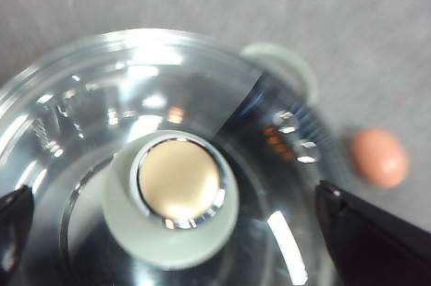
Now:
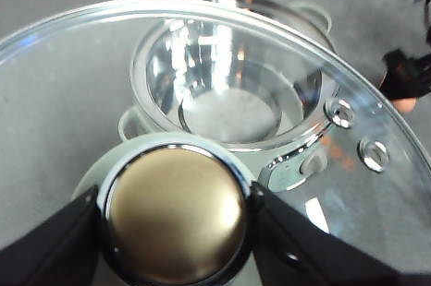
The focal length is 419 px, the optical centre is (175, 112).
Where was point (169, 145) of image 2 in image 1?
moved
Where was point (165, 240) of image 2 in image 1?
moved
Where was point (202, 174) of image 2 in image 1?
moved
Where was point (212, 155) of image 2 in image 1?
moved
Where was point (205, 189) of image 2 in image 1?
moved
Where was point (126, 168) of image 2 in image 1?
moved
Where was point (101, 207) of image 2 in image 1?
on the gripper
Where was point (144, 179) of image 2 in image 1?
moved
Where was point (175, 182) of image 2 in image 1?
moved
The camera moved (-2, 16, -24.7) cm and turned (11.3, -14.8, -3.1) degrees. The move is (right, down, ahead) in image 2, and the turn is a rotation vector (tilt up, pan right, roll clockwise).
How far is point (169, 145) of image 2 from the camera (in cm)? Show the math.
Same point in image 1: it moved, so can't triangulate
Depth ≈ 11.8 cm
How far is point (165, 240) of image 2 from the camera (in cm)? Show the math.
Same point in image 1: it moved, so can't triangulate
Depth ≈ 10.6 cm
